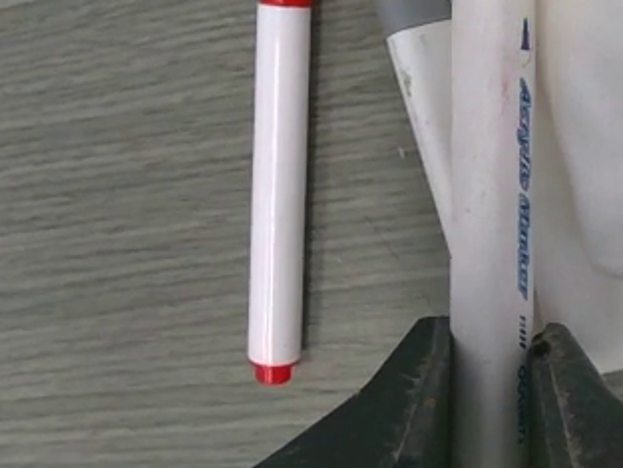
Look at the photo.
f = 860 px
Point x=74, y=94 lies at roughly 7 in from the camera.
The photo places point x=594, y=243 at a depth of 5 in.
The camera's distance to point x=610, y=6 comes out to 4 in.
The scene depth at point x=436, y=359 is 5 in.
